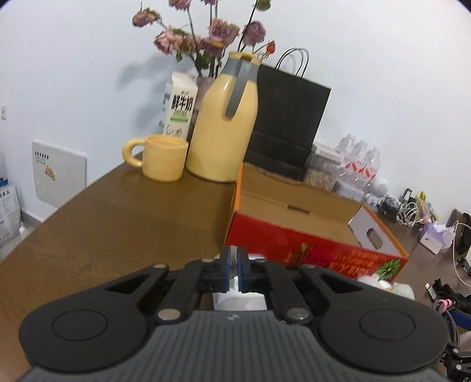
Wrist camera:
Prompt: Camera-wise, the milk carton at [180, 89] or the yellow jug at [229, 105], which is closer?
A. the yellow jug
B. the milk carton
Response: A

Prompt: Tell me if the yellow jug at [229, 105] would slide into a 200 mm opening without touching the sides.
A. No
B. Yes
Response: B

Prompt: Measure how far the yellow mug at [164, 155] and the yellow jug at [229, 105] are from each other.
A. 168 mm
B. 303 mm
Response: A

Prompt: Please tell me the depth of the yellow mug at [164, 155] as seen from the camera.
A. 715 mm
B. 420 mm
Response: B

